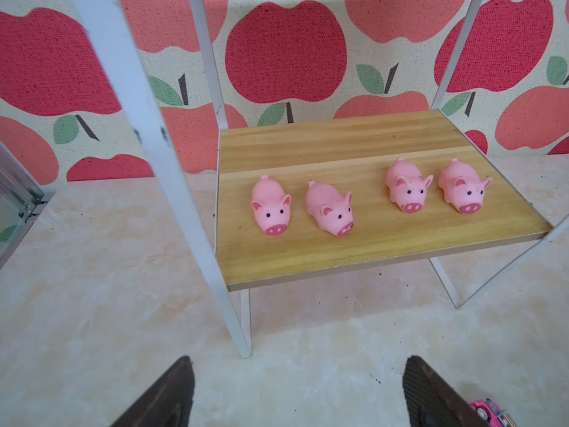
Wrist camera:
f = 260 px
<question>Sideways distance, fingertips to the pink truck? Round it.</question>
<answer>7 inches to the right.</answer>
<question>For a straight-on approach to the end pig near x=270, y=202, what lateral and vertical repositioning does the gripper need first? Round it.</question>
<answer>1 inch to the left, 0 inches up.</answer>
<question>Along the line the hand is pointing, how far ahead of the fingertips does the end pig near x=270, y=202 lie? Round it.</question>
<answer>Approx. 5 inches.</answer>
